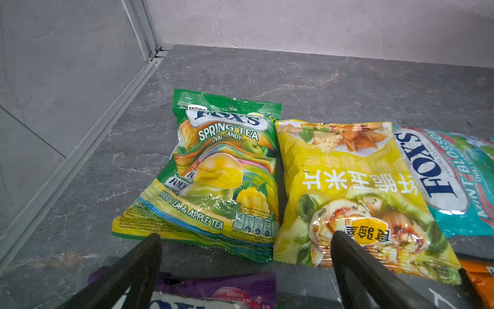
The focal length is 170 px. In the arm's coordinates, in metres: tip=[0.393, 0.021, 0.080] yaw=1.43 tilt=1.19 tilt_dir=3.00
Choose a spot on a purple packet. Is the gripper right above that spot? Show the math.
Purple packet: pixel (249, 289)
Going straight down, the gripper lands at: (244, 268)
Offset right in the picture ≈ 0.004 m
Offset up in the picture ≈ -0.014 m
Picture right, in the arm's axes = (cos(yaw), sin(yaw)) = (cos(1.43), sin(1.43)) = (0.140, 0.990)
Picture up, in the arm's axes = (-sin(yaw), cos(yaw)) = (-0.990, 0.140)
Move = offset right · picture right + offset up · picture up = 0.004 · (0.140, 0.990) + (-0.014) · (-0.990, 0.140) = (0.014, 0.002) m
Target = tip + move = (0.393, 0.021) + (0.014, 0.002) = (0.407, 0.023) m
Length of the move = √(0.014² + 0.002²) = 0.014 m
Lined up (within 0.02 m)? 0.014 < 0.02, so yes
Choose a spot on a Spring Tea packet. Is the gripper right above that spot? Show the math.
Spring Tea packet: pixel (208, 203)
Going straight down, the gripper lands at: (244, 268)
Offset right in the picture ≈ -0.028 m
Offset up in the picture ≈ 0.035 m
Picture right, in the arm's axes = (cos(yaw), sin(yaw)) = (cos(1.43), sin(1.43)) = (0.140, 0.990)
Picture up, in the arm's axes = (-sin(yaw), cos(yaw)) = (-0.990, 0.140)
Move = offset right · picture right + offset up · picture up = -0.028 · (0.140, 0.990) + 0.035 · (-0.990, 0.140) = (-0.039, -0.023) m
Target = tip + move = (0.393, 0.021) + (-0.039, -0.023) = (0.354, -0.002) m
Length of the move = √((-0.039)² + (-0.023)²) = 0.045 m
Lined up (within 0.02 m)? 0.045 ≥ 0.02, so no
